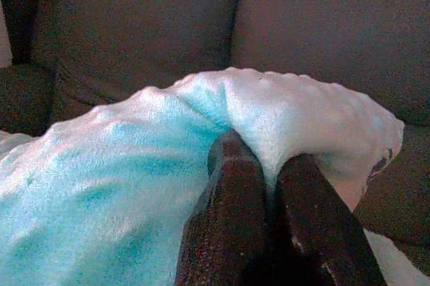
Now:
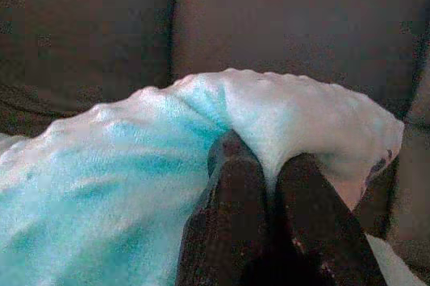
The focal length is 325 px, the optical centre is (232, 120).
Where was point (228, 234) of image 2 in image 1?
on the gripper
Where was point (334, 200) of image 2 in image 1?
on the gripper
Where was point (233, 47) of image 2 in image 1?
[292, 49]
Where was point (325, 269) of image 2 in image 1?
on the gripper
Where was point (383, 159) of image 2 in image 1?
on the gripper
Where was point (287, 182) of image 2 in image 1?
on the gripper
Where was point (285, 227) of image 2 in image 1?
on the gripper
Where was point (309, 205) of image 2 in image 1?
on the gripper
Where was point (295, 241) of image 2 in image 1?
on the gripper
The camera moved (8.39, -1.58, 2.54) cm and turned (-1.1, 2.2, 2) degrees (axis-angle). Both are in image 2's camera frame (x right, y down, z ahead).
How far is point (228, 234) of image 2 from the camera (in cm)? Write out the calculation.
In image 1: it moves with the camera, so can't triangulate
Estimated depth ≈ 5.8 cm
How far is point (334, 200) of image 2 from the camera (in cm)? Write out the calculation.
In image 1: it moves with the camera, so can't triangulate
Estimated depth ≈ 6.8 cm
